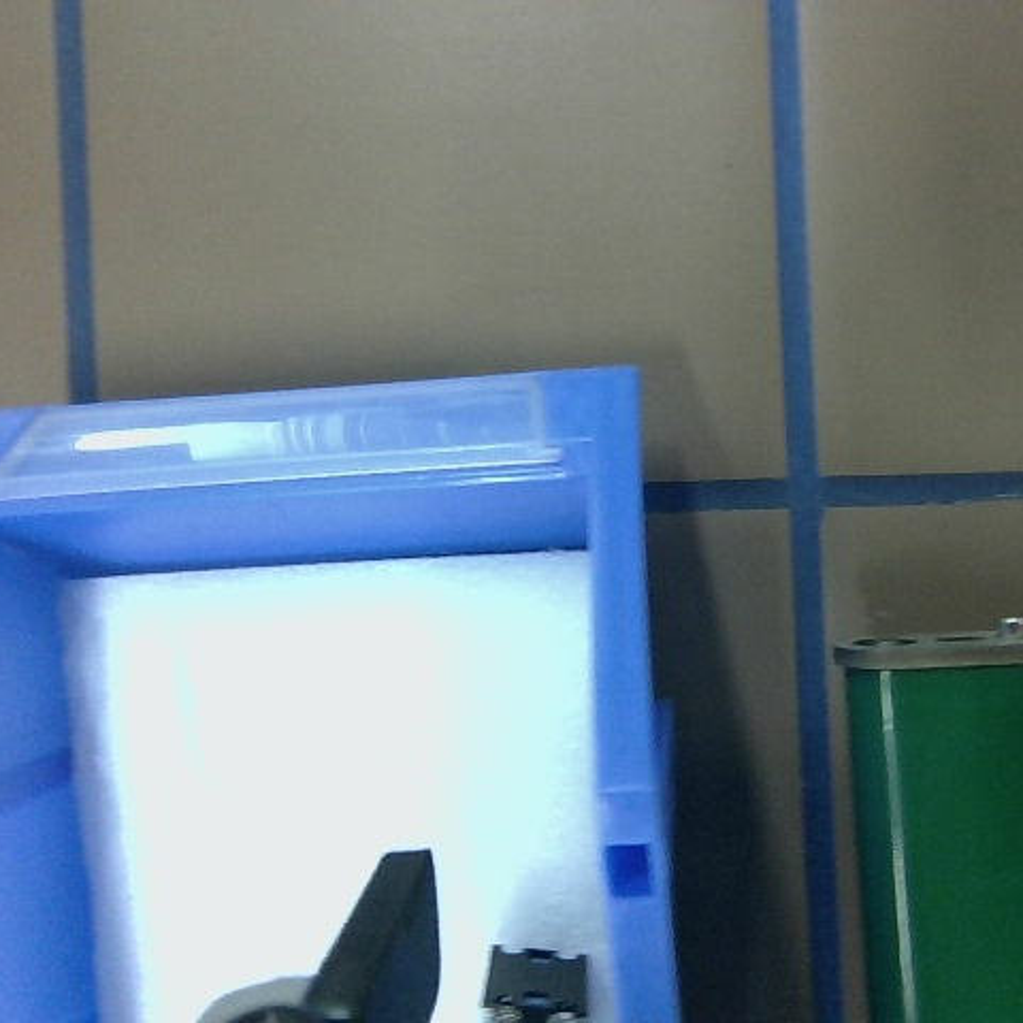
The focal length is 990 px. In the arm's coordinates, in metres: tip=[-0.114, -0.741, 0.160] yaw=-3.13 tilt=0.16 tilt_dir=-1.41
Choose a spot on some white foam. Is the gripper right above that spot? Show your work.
White foam: at (286, 725)
Spot straight below the gripper: (709, 710)
Error right in the image ≈ -0.130 m
Error up in the image ≈ 0.003 m
Image right, in the arm's axes = (cos(yaw), sin(yaw)) = (cos(-3.13), sin(-3.13)) = (-1.000, -0.012)
Image up, in the arm's axes = (-sin(yaw), cos(yaw)) = (0.012, -1.000)
Move = error right × image right + error up × image up = -0.130 × (-1.000, -0.012) + 0.003 × (0.012, -1.000) = (0.130, -0.001) m
Target = tip + move = (-0.114, -0.741) + (0.130, -0.001) = (0.016, -0.742) m
Distance to move = √(0.130² + (-0.001)²) = 0.130 m
Lined up (within 0.02 m)? 0.130 ≥ 0.02, so no
